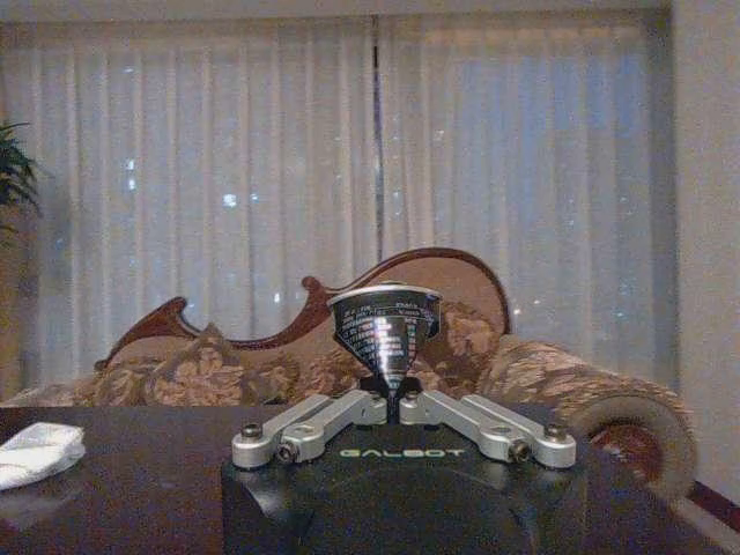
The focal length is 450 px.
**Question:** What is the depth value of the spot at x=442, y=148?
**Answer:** Around 2.52 m

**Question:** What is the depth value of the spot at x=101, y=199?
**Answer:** Around 2.52 m

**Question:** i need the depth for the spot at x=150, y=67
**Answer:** Around 2.51 m

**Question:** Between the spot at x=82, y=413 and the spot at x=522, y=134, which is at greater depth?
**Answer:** The spot at x=522, y=134

